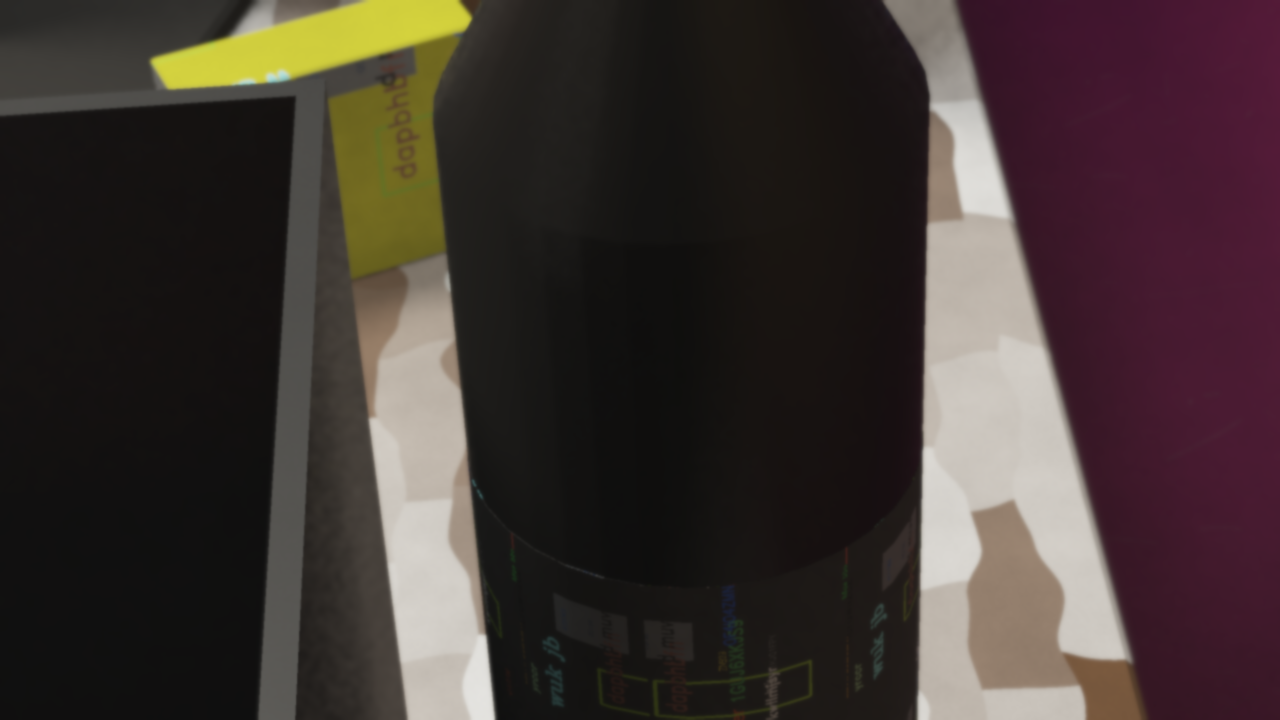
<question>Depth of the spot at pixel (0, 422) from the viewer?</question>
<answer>23.6 in.</answer>
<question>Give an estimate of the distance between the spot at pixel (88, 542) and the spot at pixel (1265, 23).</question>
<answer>65.8 in.</answer>
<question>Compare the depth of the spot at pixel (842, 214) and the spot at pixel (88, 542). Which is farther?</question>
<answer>The spot at pixel (88, 542).</answer>
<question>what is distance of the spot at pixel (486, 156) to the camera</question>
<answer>20.0 in.</answer>
